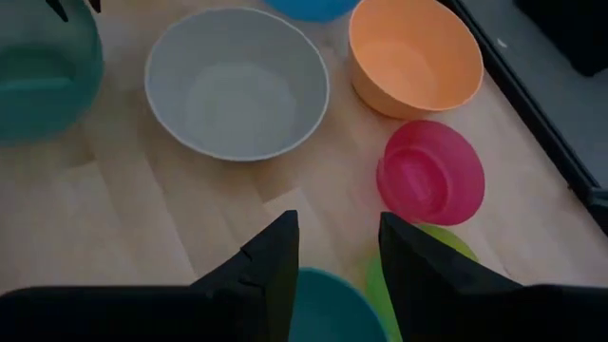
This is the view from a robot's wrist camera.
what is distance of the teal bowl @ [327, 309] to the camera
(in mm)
Roughly 266 millimetres.
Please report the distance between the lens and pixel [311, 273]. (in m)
Roughly 0.239 metres.
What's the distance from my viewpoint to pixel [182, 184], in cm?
Roughly 30.7 centimetres.
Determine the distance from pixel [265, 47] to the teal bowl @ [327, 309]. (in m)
Roughly 0.278 metres.
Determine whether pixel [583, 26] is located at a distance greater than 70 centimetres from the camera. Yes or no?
Yes.
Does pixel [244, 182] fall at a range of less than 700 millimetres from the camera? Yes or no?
Yes.
